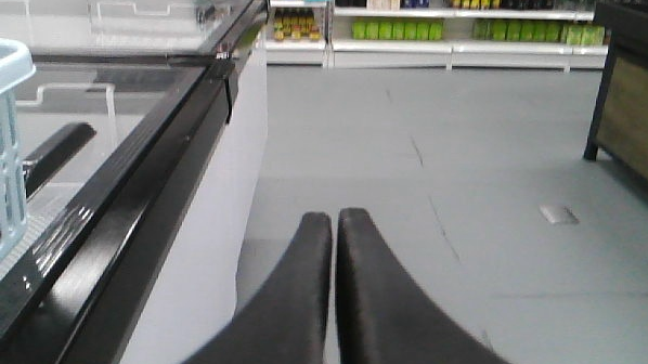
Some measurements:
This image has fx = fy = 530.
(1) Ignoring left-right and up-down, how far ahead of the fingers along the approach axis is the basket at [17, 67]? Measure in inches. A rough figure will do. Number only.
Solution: 10
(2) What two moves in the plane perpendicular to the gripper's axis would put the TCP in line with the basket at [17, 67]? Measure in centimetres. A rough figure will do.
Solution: left by 21 and down by 3
